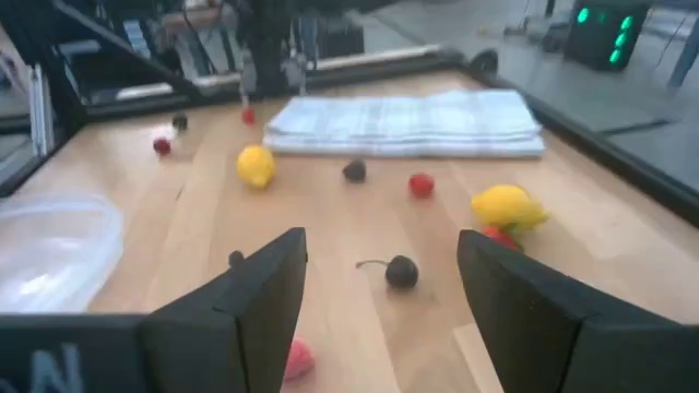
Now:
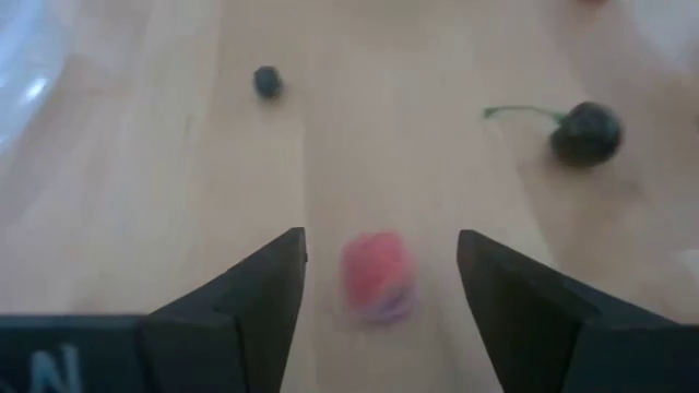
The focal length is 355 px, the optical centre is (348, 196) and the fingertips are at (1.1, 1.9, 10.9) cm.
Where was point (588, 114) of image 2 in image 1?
[398, 261]
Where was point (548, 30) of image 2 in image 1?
[397, 214]
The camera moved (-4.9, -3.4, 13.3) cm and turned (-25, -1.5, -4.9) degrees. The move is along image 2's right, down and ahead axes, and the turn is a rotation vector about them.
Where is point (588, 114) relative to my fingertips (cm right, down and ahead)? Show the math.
Same point in image 1: (398, 261)
Lens distortion: small
With the camera's turn undone = (398, 261) rotated by (25, 1.5, 4.9) degrees = (409, 108)
Parallax in x = 409 - 588 = -179 px
Pixels from centre = 409 - 348 = 61 px
Depth = (focal length * move right - pixels from centre * move ahead) / parallax = (355 * (-4.9) - 61 * 13.3) / (-179) = (-1739.5 - 811.3) / (-179) = -2550.8 / (-179) = 14.3 cm
Right of the camera = (x - centre x) * depth / focal length = (588 - 348) * 14.3 / 355 = 9.7 cm
Down from the camera = (y - centre y) * depth / focal length = (114 - 196) * 14.3 / 355 = -3.3 cm
From the fingertips = (right, down, depth) - fingertips = (9.7, -3.3, 14.3) - (1.1, 1.9, 10.9) = (8.6, -5.2, 3.4) cm
Would the fingertips close on that exact spot? no
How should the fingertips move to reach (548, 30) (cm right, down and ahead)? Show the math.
Same point in image 1: (397, 214)
Lens distortion: small
With the camera's turn undone = (397, 214) rotated by (25, 1.5, 4.9) degrees = (416, 57)
Parallax in x = 416 - 548 = -132 px
Pixels from centre = 416 - 348 = 68 px
Depth = (focal length * move right - pixels from centre * move ahead) / parallax = (355 * (-4.9) - 68 * 13.3) / (-132) = (-1739.5 - 904.4) / (-132) = -2643.9 / (-132) = 20.0 cm
Right of the camera ~ 11.5 cm
Down from the camera ~ -9.5 cm
From the fingertips = (right, down, depth) - fingertips = (11.5, -9.5, 20.0) - (1.1, 1.9, 10.9) = (10.4, -11.4, 9.1) cm
Would the fingertips close on that exact spot? no
